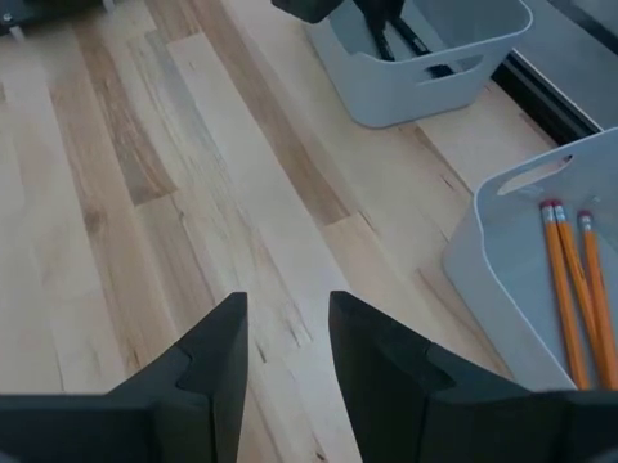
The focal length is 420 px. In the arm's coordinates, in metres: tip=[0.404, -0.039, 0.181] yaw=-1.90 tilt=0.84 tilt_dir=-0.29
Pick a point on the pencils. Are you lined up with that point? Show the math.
Pencils: at (581, 290)
Going straight down, the gripper lands at: (280, 394)
Error right in the picture: about 0.216 m
Error up in the picture: about 0.066 m
Picture right, in the arm's axes = (cos(yaw), sin(yaw)) = (cos(-1.90), sin(-1.90)) = (-0.323, -0.946)
Picture up, in the arm's axes = (-sin(yaw), cos(yaw)) = (0.946, -0.323)
Move = error right * picture right + error up * picture up = 0.216 * (-0.323, -0.946) + 0.066 * (0.946, -0.323) = (-0.007, -0.226) m
Goal = tip + move = (0.404, -0.039) + (-0.007, -0.226) = (0.397, -0.265) m
Length of the move = sqrt((-0.007)^2 + (-0.226)^2) = 0.226 m
Lined up (within 0.02 m)? 0.226 >= 0.02, so no
